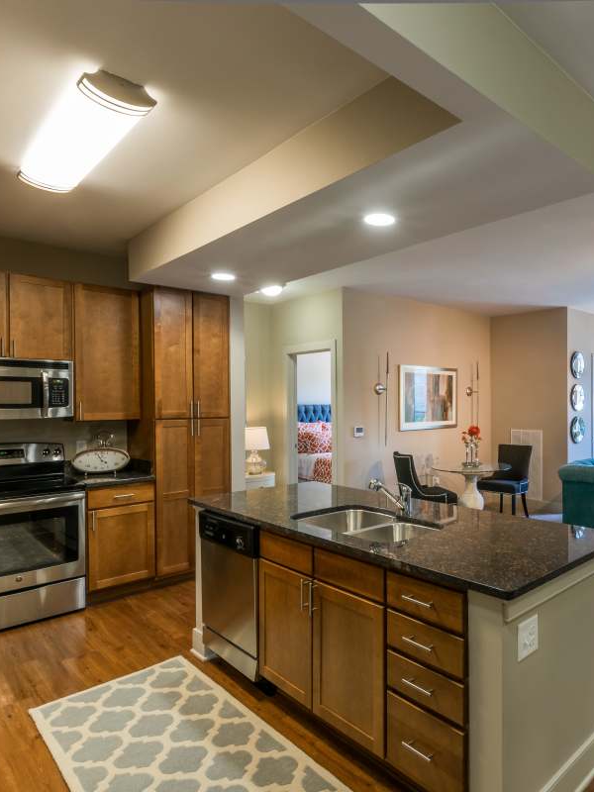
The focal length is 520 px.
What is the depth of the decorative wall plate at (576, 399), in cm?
676.6
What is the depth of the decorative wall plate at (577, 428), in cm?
672.3
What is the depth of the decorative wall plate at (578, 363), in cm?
672.3
